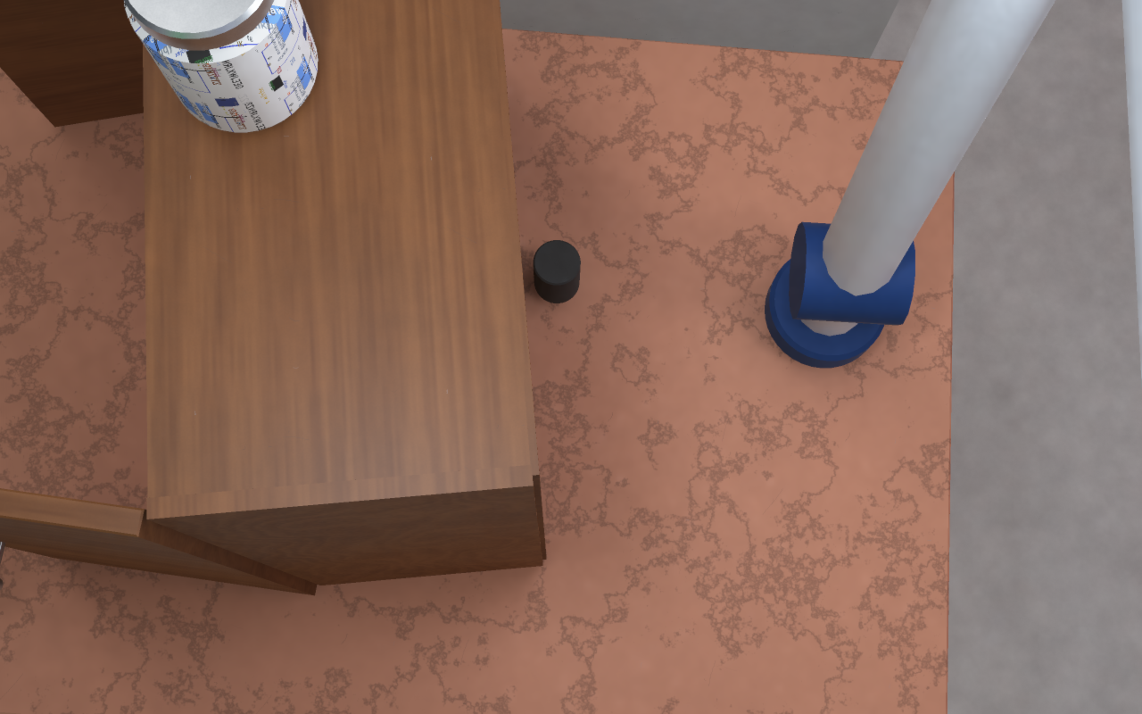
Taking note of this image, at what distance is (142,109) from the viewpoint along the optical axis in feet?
3.908

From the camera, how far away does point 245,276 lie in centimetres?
66.4

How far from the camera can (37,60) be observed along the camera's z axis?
1.077 metres

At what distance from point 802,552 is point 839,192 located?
33.2 centimetres

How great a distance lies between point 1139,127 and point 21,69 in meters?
0.905

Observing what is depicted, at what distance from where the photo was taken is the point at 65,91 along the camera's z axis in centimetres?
113.5

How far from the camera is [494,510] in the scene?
2.352ft

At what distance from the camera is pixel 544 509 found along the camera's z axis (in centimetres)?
111.8

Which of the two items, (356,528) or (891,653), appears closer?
(356,528)

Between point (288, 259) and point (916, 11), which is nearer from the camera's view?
point (288, 259)

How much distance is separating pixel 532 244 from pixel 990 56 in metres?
0.537

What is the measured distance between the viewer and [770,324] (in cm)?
114.1

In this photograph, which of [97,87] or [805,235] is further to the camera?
[97,87]

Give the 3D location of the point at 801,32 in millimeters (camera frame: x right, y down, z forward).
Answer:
(290, -408, 1630)

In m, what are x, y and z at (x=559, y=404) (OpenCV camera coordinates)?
(-0.010, 0.042, 1.140)

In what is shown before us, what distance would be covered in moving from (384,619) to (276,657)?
0.095 metres

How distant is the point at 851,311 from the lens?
1026mm

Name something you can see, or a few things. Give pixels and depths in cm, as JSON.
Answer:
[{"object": "cylinder", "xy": [557, 271], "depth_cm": 110.8}]
